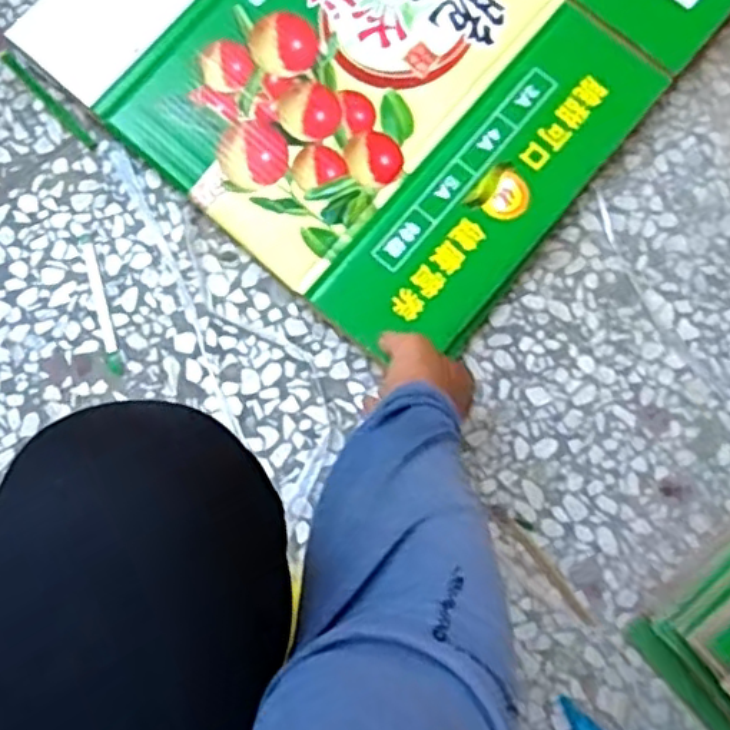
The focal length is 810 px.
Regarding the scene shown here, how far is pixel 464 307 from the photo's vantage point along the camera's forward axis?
2.407ft

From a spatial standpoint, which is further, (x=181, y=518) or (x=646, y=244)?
(x=646, y=244)

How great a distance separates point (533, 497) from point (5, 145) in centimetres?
57.8

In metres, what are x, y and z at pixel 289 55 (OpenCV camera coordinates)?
(-0.069, -0.287, 0.719)

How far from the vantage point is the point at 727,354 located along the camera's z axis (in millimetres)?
800

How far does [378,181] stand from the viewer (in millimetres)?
729

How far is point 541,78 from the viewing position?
2.481 ft

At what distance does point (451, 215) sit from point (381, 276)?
0.278 ft

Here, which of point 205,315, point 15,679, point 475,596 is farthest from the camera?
point 205,315

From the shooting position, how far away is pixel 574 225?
784 millimetres

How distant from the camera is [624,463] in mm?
779

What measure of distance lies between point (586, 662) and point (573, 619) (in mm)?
36

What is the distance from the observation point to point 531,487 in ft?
2.500

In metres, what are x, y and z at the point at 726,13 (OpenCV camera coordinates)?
(0.340, -0.338, 0.796)

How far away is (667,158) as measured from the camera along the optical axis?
802 millimetres

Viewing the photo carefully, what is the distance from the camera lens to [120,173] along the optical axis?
2.360 ft

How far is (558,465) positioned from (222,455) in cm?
48.5

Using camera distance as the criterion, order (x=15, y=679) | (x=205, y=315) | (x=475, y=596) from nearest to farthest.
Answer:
(x=15, y=679)
(x=475, y=596)
(x=205, y=315)

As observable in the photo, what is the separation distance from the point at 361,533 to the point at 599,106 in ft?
1.673

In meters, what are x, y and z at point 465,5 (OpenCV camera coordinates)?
(0.095, -0.340, 0.751)

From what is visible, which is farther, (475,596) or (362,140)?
(362,140)

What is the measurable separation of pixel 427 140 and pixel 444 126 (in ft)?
0.072
